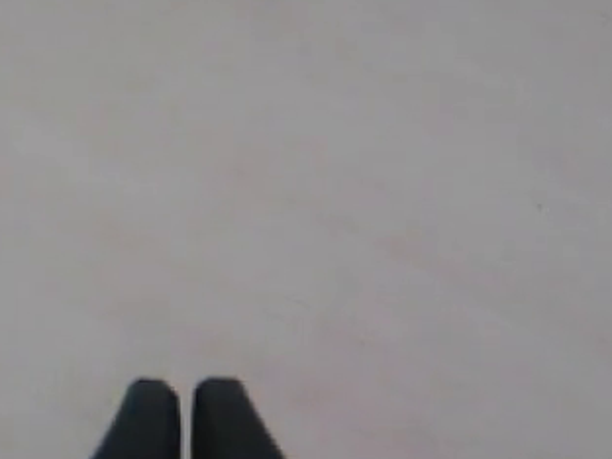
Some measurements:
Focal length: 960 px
> is the point at (473, 93) nearer to camera compared to the point at (597, 434)
No
> How far from the camera would you say the point at (89, 169) is? A rough figure will do.
46 centimeters
> How far is the point at (540, 146) from me, looking through this camera? A rough figure will do.
50 centimeters
